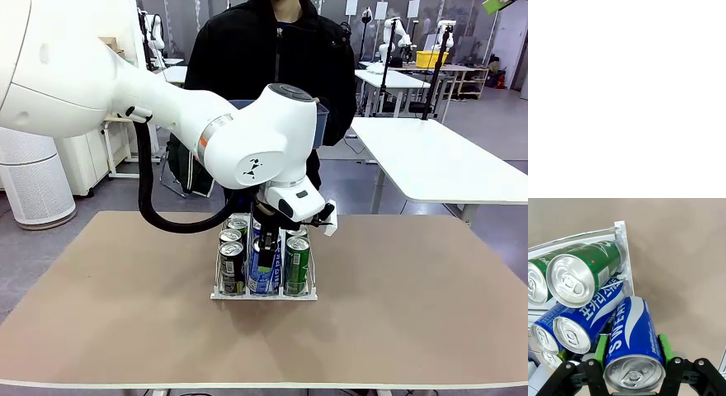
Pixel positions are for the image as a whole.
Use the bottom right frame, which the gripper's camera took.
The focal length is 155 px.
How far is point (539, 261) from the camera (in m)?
0.140
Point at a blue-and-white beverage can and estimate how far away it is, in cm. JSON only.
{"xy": [632, 340], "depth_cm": 11.9}
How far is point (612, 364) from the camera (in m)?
0.105
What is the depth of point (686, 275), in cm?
26.0
